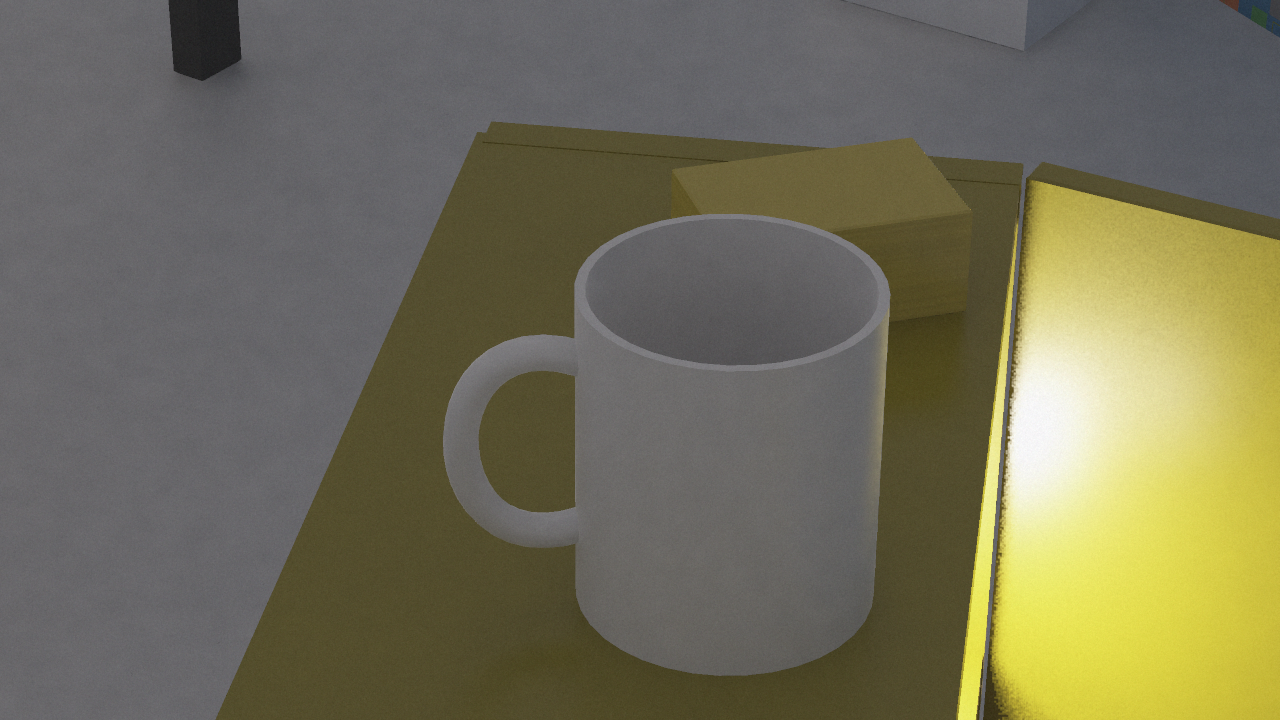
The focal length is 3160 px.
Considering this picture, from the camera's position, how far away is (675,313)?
904 mm

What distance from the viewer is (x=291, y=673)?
87.1 centimetres

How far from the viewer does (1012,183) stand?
3.674ft

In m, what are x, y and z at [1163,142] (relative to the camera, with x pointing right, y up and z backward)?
(0.664, 0.276, -4.010)

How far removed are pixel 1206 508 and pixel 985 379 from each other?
0.599 ft

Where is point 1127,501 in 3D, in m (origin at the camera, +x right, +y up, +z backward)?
(0.180, -0.052, -1.170)

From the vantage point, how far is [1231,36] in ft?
14.040

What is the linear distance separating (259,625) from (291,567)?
29 mm

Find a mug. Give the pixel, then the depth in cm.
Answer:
(709,457), 83.6 cm

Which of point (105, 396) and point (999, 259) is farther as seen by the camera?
point (105, 396)

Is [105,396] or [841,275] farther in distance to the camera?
[105,396]

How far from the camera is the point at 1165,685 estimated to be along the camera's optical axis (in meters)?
1.200

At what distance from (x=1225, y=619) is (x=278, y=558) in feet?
6.952

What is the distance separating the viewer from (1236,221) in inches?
43.23

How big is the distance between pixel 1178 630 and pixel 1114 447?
3.09 inches

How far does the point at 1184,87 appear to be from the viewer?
13.599 feet

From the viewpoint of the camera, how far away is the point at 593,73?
4.168m

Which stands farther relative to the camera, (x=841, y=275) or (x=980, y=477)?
(x=980, y=477)
